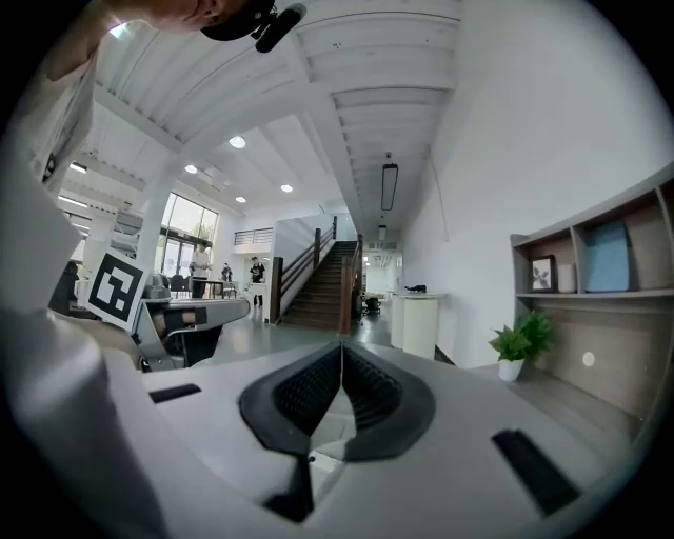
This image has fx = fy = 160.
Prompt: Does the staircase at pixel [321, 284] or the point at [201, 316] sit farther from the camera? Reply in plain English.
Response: The staircase at pixel [321, 284], it's more distant.

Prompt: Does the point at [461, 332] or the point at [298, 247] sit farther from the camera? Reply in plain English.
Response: The point at [298, 247], it's more distant.

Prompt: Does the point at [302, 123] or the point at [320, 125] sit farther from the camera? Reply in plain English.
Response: The point at [302, 123], it's more distant.

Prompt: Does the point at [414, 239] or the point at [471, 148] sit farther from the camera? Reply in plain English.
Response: The point at [414, 239], it's more distant.

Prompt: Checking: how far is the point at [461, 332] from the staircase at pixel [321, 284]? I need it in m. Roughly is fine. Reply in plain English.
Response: My estimate is 3.2 meters.

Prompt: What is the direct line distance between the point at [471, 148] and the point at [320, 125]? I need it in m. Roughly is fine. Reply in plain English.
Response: It comes to 1.4 meters.

